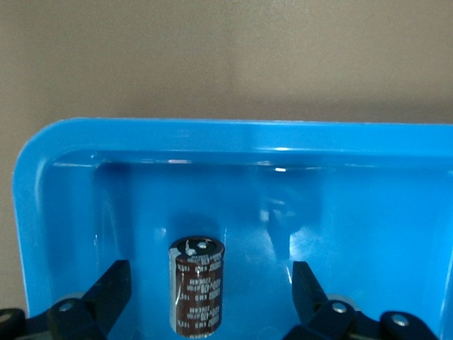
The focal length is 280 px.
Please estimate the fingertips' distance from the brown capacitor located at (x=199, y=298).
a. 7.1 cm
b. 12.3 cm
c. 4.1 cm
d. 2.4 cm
d. 2.4 cm
